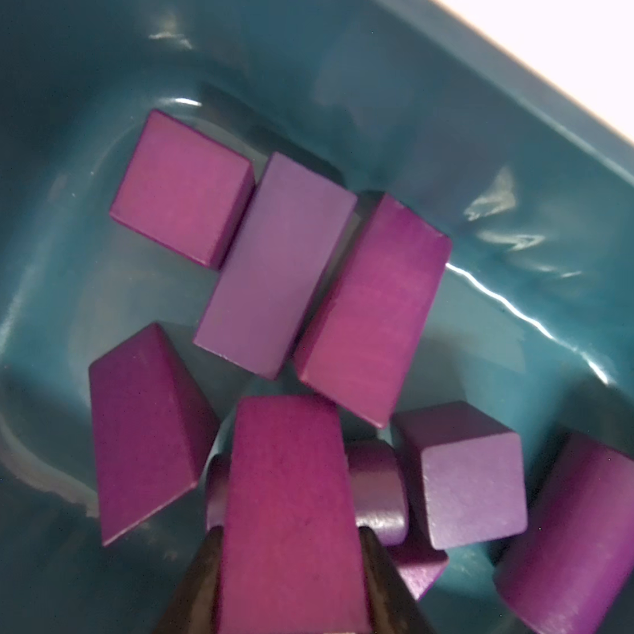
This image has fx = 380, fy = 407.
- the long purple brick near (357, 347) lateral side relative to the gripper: Right.
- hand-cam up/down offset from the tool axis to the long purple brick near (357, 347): 3 cm up.
